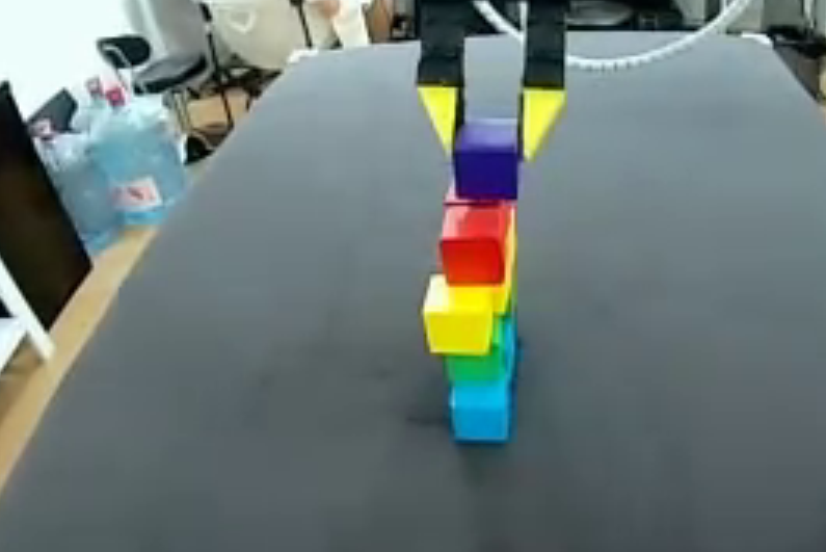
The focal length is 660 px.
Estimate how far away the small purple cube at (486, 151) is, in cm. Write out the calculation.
Physical size ~ 4.1 cm
Endpoints: (486, 120), (486, 201)
Size in pixels = 201 - 120 = 81 px
Depth = focal length * physical size / size in pixels = 660 * 4.1 / 81 = 33.4 cm
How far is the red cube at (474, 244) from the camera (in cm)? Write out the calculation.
Physical size ~ 4.4 cm
Endpoints: (472, 286), (478, 202)
Size in pixels = sqrt((478 - 472)**2 + (286 - 202)**2) = 84 px
Depth = focal length * physical size / size in pixels = 660 * 4.4 / 84 = 34.6 cm
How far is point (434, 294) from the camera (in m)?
0.335
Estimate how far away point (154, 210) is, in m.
2.092
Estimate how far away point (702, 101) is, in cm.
65.3
